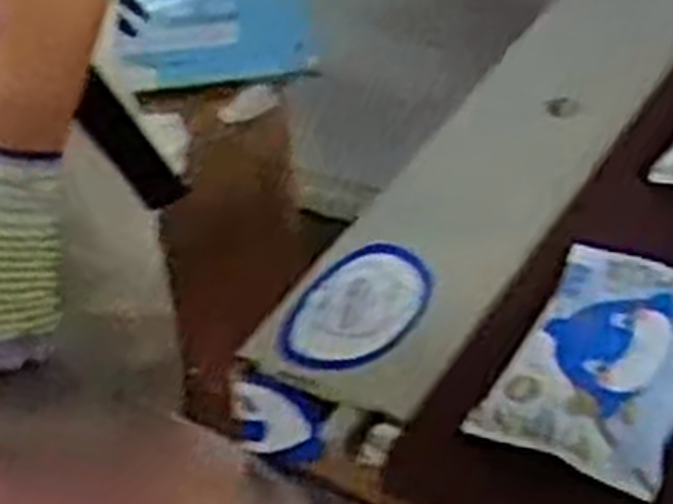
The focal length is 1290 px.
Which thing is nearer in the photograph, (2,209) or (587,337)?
(587,337)

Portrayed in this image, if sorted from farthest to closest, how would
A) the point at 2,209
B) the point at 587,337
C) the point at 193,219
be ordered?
the point at 193,219 → the point at 2,209 → the point at 587,337

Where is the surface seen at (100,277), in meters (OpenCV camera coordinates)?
(-0.159, 0.017, 0.858)

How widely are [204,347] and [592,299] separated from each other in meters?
0.81

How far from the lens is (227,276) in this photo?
1.40 m

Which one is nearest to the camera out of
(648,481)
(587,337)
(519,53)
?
(648,481)

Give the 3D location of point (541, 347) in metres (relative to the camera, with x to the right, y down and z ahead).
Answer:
(0.100, 0.047, 0.643)

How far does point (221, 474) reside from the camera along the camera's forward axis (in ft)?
3.04

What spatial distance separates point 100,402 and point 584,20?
0.41 meters

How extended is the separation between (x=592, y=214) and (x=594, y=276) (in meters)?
0.04

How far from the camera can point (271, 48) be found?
4.470 ft

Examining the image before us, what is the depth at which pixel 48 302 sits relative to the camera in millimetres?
774

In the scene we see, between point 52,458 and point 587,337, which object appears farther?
point 52,458

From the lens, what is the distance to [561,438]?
1.948 ft

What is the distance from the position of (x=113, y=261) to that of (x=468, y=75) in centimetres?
104.5

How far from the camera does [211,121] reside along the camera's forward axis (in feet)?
4.26

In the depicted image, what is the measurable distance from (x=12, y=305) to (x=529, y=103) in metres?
0.34

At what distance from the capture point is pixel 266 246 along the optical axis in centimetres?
141.5

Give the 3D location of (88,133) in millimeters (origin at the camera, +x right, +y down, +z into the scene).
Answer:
(-160, -77, 823)

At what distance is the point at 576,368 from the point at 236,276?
0.81 m

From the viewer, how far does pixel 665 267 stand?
0.68 meters

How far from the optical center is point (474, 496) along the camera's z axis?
2.322 feet

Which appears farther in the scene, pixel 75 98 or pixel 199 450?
pixel 199 450
